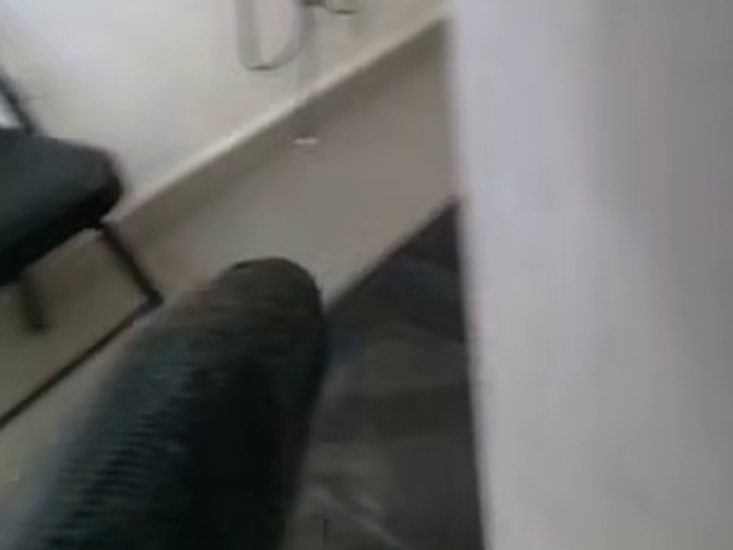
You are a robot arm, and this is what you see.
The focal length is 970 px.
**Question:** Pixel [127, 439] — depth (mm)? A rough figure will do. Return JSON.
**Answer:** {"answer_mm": 79}

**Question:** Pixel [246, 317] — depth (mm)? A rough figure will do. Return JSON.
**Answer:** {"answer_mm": 88}

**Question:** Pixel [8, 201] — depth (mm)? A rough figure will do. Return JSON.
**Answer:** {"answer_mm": 922}

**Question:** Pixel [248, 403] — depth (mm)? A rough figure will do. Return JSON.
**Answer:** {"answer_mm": 83}

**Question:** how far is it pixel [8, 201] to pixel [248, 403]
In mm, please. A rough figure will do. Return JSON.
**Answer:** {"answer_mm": 898}

